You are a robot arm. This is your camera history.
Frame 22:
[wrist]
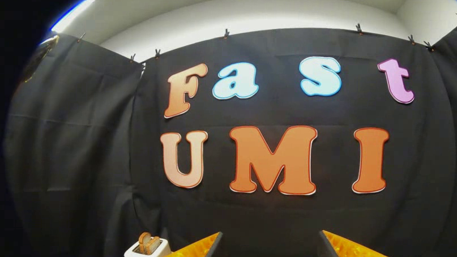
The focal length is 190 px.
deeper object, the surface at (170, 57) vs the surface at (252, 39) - the surface at (170, 57)
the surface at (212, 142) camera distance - 32.7 inches
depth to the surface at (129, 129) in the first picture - 40.2 inches
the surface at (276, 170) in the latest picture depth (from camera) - 27.3 inches
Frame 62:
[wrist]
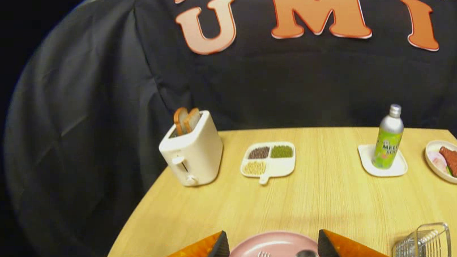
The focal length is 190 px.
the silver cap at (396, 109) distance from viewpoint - 11.2 inches
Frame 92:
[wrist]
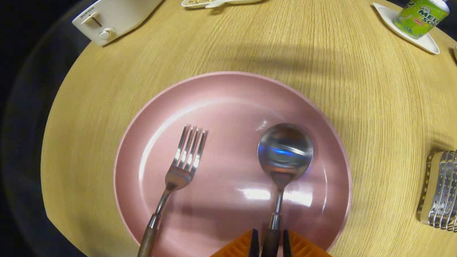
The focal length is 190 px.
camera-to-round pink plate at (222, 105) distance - 7.0 inches
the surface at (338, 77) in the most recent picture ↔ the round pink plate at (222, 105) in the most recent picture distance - 5.1 inches
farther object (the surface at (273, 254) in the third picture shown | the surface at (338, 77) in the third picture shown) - the surface at (338, 77) in the third picture shown
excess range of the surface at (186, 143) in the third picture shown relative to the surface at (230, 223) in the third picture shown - 1.1 inches
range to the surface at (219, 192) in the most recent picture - 6.4 inches
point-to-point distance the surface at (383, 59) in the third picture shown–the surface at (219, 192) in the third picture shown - 10.7 inches
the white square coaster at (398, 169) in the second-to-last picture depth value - 12.7 inches
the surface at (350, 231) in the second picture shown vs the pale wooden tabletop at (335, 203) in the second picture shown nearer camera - the surface at (350, 231) in the second picture shown
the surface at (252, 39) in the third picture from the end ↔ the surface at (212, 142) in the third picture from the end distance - 25.3 inches
